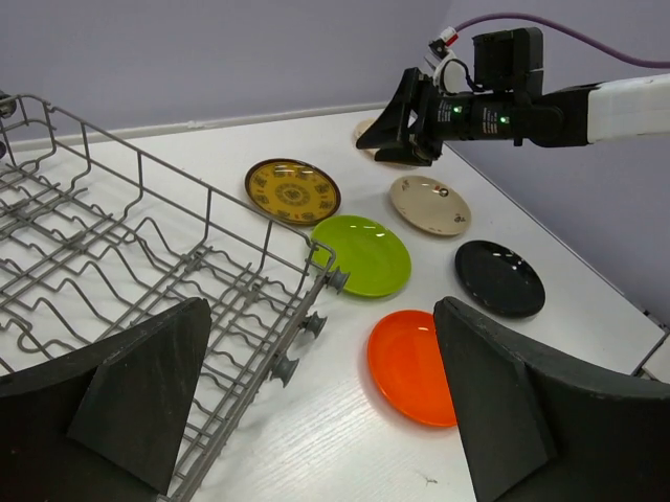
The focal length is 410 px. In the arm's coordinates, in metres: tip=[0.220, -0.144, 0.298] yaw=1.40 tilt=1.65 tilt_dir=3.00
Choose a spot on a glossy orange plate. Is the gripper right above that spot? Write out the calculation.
Glossy orange plate: at (405, 365)
Spot straight below the gripper: (245, 500)
Offset right in the image ~ 0.166 m
Offset up in the image ~ 0.151 m
Image right, in the arm's axes = (cos(yaw), sin(yaw)) = (cos(1.40), sin(1.40)) = (0.170, 0.985)
Image up, in the arm's axes = (-sin(yaw), cos(yaw)) = (-0.985, 0.170)
Move = offset right * image right + offset up * image up = 0.166 * (0.170, 0.985) + 0.151 * (-0.985, 0.170) = (-0.121, 0.189) m
Target = tip + move = (0.220, -0.144) + (-0.121, 0.189) = (0.099, 0.045) m
Length of the move = sqrt((-0.121)**2 + 0.189**2) = 0.224 m
Lined up (within 0.02 m)? 0.224 >= 0.02, so no
